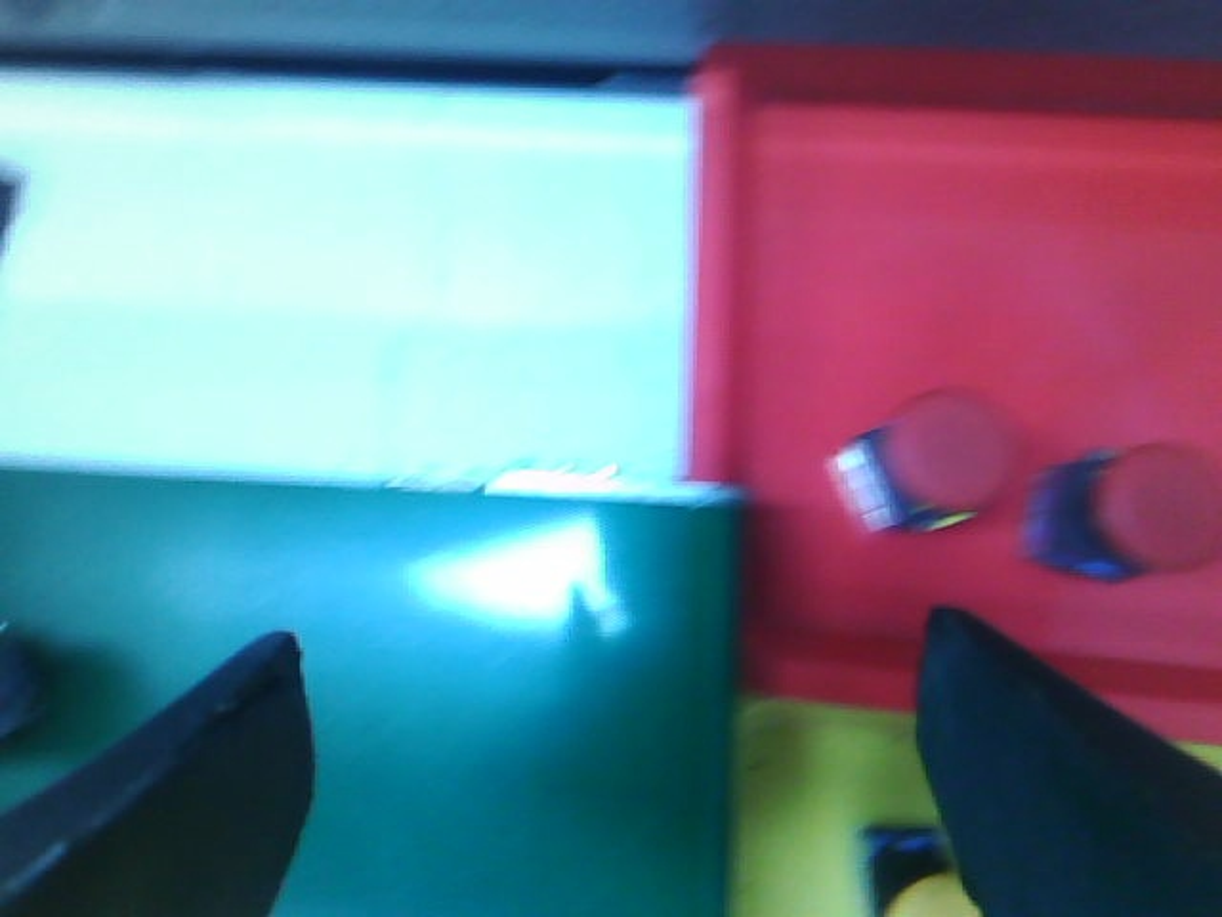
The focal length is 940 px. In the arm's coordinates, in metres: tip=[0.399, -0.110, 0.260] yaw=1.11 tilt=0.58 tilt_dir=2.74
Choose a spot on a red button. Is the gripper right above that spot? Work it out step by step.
Red button: pixel (1159, 491)
Going straight down, the gripper lands at: (649, 663)
Offset right in the picture ≈ 0.151 m
Offset up in the picture ≈ 0.047 m
Picture right, in the arm's axes = (cos(yaw), sin(yaw)) = (cos(1.11), sin(1.11)) = (0.445, 0.896)
Picture up, in the arm's axes = (-sin(yaw), cos(yaw)) = (-0.896, 0.445)
Move = offset right × picture right + offset up × picture up = 0.151 × (0.445, 0.896) + 0.047 × (-0.896, 0.445) = (0.025, 0.156) m
New position = tip + move = (0.399, -0.110) + (0.025, 0.156) = (0.424, 0.046) m
Length of the move = √(0.025² + 0.156²) = 0.158 m
Lined up (within 0.02 m)? 0.158 ≥ 0.02, so no
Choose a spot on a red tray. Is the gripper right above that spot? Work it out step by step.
Red tray: pixel (995, 224)
Going straight down, the gripper lands at: (649, 663)
Offset right in the picture ≈ 0.140 m
Offset up in the picture ≈ 0.164 m
Picture right, in the arm's axes = (cos(yaw), sin(yaw)) = (cos(1.11), sin(1.11)) = (0.445, 0.896)
Picture up, in the arm's axes = (-sin(yaw), cos(yaw)) = (-0.896, 0.445)
Move = offset right × picture right + offset up × picture up = 0.140 × (0.445, 0.896) + 0.164 × (-0.896, 0.445) = (-0.085, 0.198) m
New position = tip + move = (0.399, -0.110) + (-0.085, 0.198) = (0.314, 0.088) m
Length of the move = √((-0.085)² + 0.198²) = 0.215 m
Lined up (within 0.02 m)? 0.215 ≥ 0.02, so no
